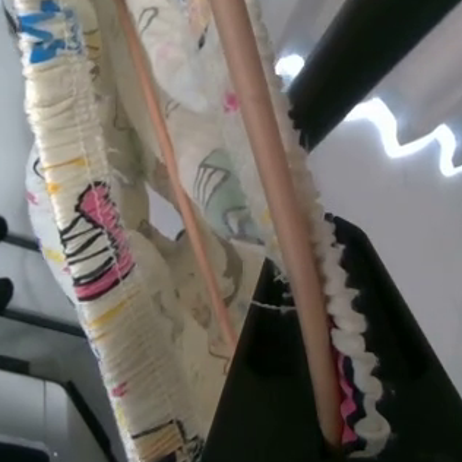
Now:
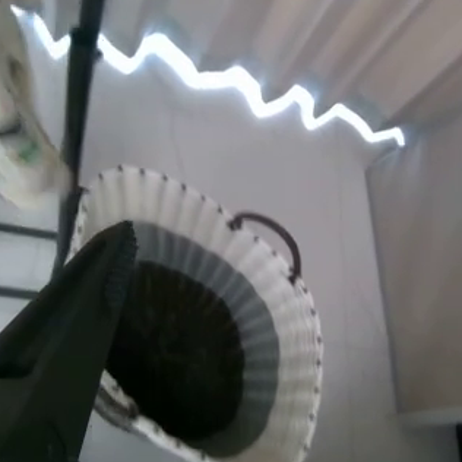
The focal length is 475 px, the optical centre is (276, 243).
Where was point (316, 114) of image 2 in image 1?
[457, 161]
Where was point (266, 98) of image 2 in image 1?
[403, 140]
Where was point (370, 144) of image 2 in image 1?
out of view
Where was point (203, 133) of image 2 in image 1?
[327, 173]
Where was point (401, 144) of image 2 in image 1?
out of view
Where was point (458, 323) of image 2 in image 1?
out of view
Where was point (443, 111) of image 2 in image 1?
out of view
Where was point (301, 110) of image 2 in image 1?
[442, 152]
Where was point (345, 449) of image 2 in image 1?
out of view
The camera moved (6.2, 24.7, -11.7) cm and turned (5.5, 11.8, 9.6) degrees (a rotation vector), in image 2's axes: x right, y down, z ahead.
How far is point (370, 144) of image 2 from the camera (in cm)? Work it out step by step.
Same point in image 1: out of view, so can't triangulate
Depth by eye: about 157.8 cm
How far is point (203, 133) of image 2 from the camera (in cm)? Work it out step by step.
Same point in image 1: (327, 173)
Lens distortion: small
Without the rotation = (327, 173) rotated by (-5.5, -11.8, -9.6) degrees = (221, 220)
Disparity in y = 220 - 133 = 87 px
Pixels from centre = 220 - 243 = -23 px
Depth = (focal length * move down - pixels from centre * move ahead) / disparity = (475 * 24.7 - (-23) * (-11.7)) / 87 = (11732.5 - 269.1) / 87 = 11463.4 / 87 = 131.8 cm
